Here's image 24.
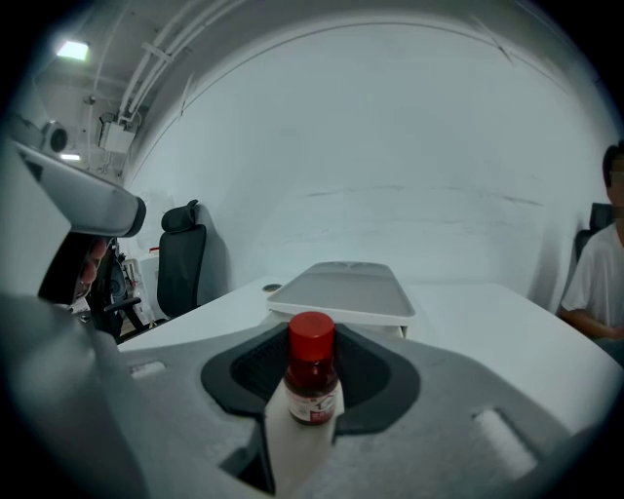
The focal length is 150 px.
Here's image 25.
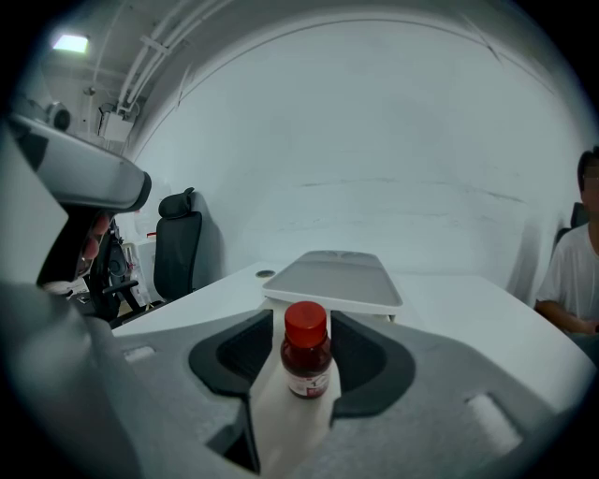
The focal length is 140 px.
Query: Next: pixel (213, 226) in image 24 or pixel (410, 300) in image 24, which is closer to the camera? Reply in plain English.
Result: Pixel (410, 300) in image 24 is in front.
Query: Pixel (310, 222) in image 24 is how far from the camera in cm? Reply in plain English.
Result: That's 53 centimeters.
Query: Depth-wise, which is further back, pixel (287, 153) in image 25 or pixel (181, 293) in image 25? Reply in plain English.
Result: It would be pixel (181, 293) in image 25.
